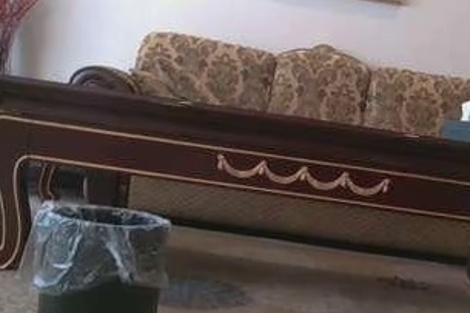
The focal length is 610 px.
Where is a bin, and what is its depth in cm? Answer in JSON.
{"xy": [97, 256], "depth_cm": 101.1}
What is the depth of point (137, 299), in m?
1.072
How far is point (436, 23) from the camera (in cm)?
356.6
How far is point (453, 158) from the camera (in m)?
1.578
